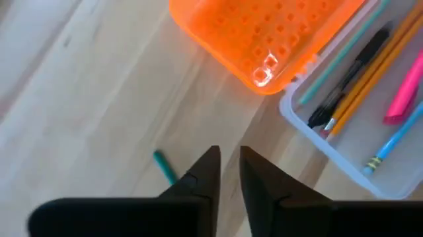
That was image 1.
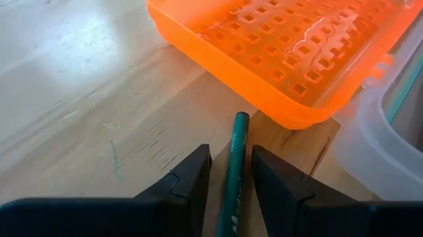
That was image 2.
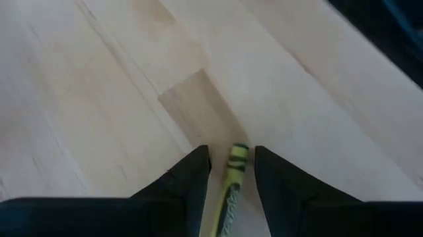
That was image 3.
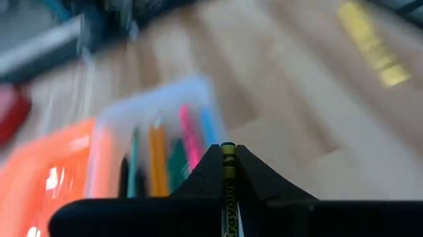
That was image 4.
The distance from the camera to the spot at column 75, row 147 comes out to 28 cm.
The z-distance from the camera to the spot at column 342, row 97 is 20 cm.
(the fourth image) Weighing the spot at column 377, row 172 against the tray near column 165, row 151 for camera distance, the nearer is the spot at column 377, row 172.
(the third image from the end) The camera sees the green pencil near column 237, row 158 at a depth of 10 cm.
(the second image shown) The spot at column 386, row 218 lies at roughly 4 cm from the camera.
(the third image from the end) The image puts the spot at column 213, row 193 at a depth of 10 cm.
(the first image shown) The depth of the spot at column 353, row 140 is 21 cm.
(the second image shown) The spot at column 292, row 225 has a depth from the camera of 7 cm.
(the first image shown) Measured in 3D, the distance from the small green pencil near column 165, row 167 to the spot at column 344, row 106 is 19 cm.
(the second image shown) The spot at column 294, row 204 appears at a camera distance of 6 cm.
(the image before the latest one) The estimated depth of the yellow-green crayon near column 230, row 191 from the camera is 10 cm.
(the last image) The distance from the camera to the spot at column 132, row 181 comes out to 22 cm.
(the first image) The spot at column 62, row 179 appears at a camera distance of 21 cm.
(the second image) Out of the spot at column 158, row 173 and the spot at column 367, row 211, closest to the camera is the spot at column 367, row 211.
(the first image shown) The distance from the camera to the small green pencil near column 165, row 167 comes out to 21 cm.
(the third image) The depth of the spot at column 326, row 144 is 11 cm.
